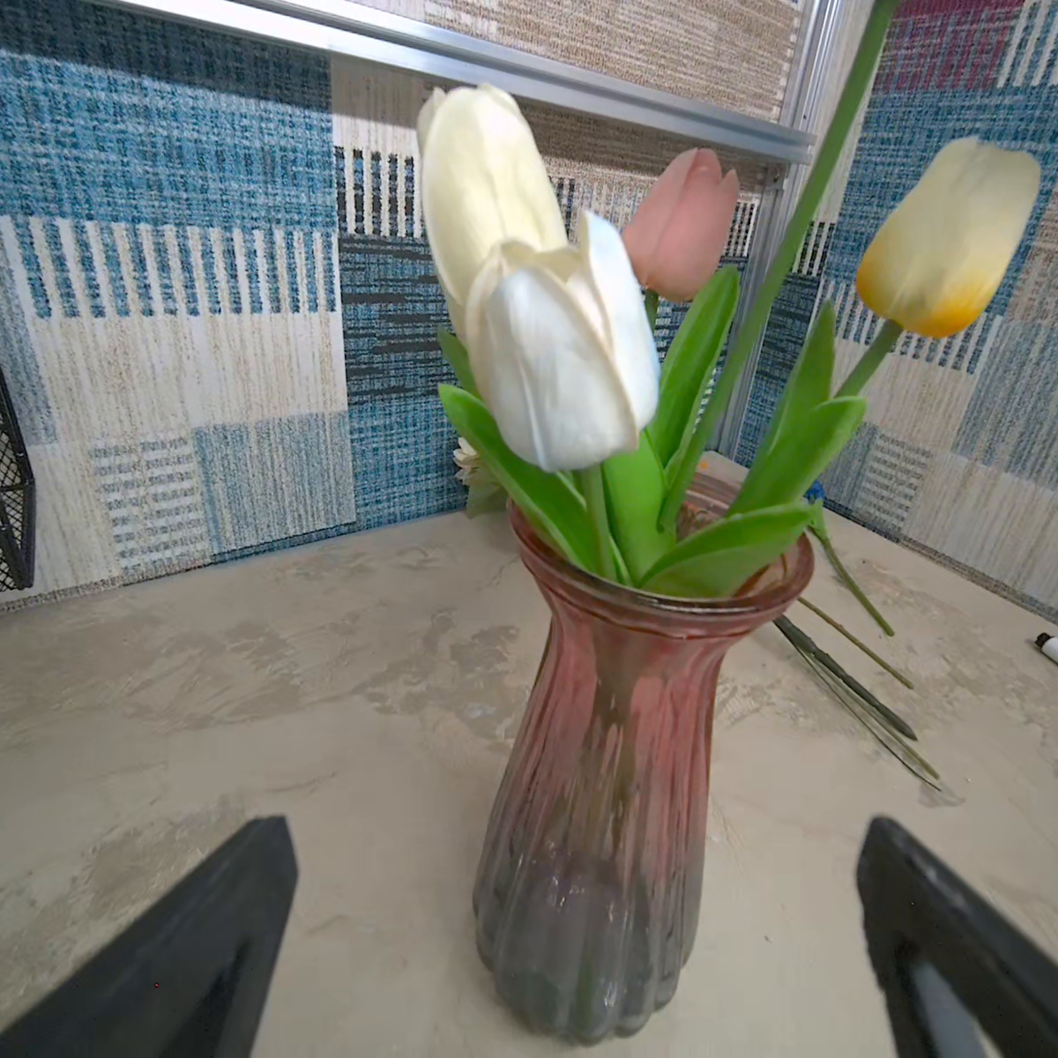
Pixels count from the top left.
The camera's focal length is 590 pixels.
in the image, relative to the yellow tulip seen at (x=935, y=262), is the pink tulip seen at (x=682, y=222) left or right?
left

Is the yellow tulip seen at (x=935, y=262) too wide for a 70 mm grip? (yes/no)
No

